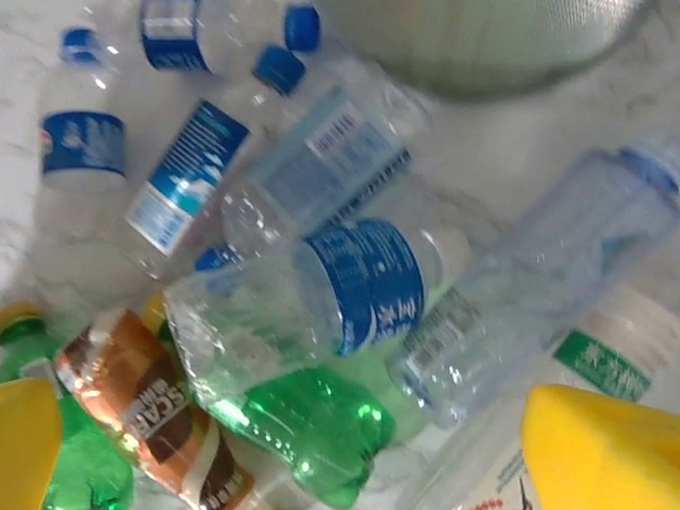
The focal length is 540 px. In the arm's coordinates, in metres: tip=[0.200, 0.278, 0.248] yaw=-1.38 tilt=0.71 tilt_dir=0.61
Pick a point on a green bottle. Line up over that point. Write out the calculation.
Green bottle: at (91, 483)
Where the gripper would land: (418, 351)
Error right in the image ≈ -0.198 m
Error up in the image ≈ -0.083 m
Image right, in the arm's axes = (cos(yaw), sin(yaw)) = (cos(-1.38), sin(-1.38)) = (0.190, -0.982)
Image up, in the arm's axes = (-sin(yaw), cos(yaw)) = (0.982, 0.190)
Move = error right * image right + error up * image up = -0.198 * (0.190, -0.982) + (-0.083) * (0.982, 0.190) = (-0.119, 0.179) m
Target = tip + move = (0.200, 0.278) + (-0.119, 0.179) = (0.081, 0.457) m
Distance to move = sqrt((-0.119)^2 + 0.179^2) = 0.215 m
Already lined up (within 0.02 m)? 0.215 >= 0.02, so no
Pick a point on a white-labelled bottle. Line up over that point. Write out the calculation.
White-labelled bottle: at (170, 215)
Where the gripper would land: (418, 351)
Error right in the image ≈ -0.141 m
Error up in the image ≈ 0.075 m
Image right, in the arm's axes = (cos(yaw), sin(yaw)) = (cos(-1.38), sin(-1.38)) = (0.190, -0.982)
Image up, in the arm's axes = (-sin(yaw), cos(yaw)) = (0.982, 0.190)
Move = error right * image right + error up * image up = -0.141 * (0.190, -0.982) + 0.075 * (0.982, 0.190) = (0.047, 0.153) m
Target = tip + move = (0.200, 0.278) + (0.047, 0.153) = (0.247, 0.431) m
Distance to move = sqrt(0.047^2 + 0.153^2) = 0.160 m
Already lined up (within 0.02 m)? 0.160 >= 0.02, so no
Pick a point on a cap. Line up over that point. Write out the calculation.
Cap: at (280, 69)
Where the gripper would land: (418, 351)
Error right in the image ≈ -0.079 m
Error up in the image ≈ 0.167 m
Image right, in the arm's axes = (cos(yaw), sin(yaw)) = (cos(-1.38), sin(-1.38)) = (0.190, -0.982)
Image up, in the arm's axes = (-sin(yaw), cos(yaw)) = (0.982, 0.190)
Move = error right * image right + error up * image up = -0.079 * (0.190, -0.982) + 0.167 * (0.982, 0.190) = (0.149, 0.109) m
Target = tip + move = (0.200, 0.278) + (0.149, 0.109) = (0.349, 0.387) m
Distance to move = sqrt(0.149^2 + 0.109^2) = 0.185 m
Already lined up (within 0.02 m)? 0.185 >= 0.02, so no
